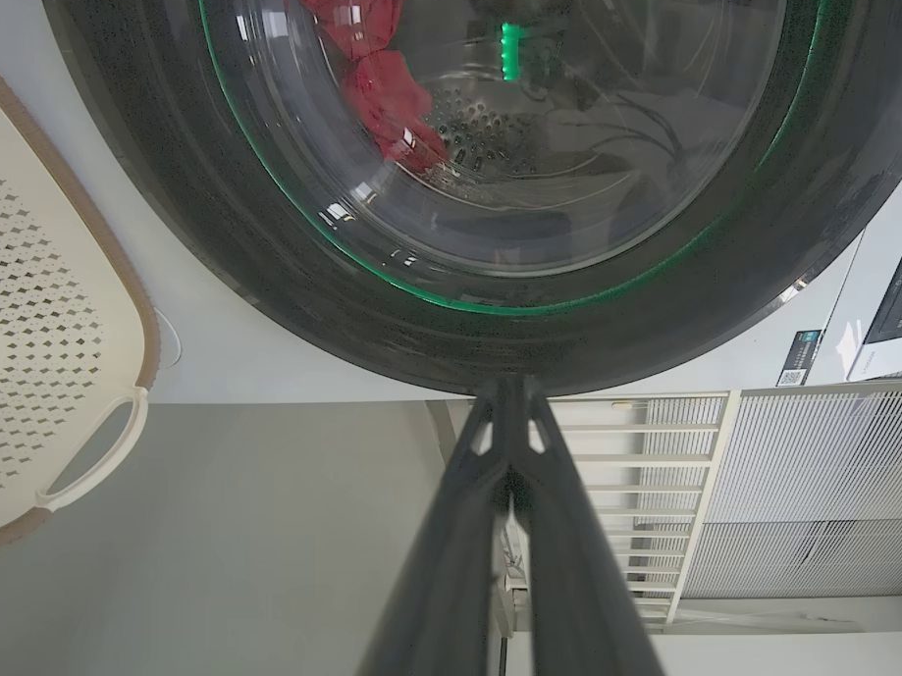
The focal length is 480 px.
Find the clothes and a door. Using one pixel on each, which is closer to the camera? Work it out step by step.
Clothes: at (382, 87), depth ≈ 35.5 cm
Door: at (177, 195), depth ≈ 30.7 cm
Comparison: 30.7 < 35.5
Answer: door
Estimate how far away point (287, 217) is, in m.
0.332
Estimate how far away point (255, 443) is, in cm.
80.2
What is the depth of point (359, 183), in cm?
36.3
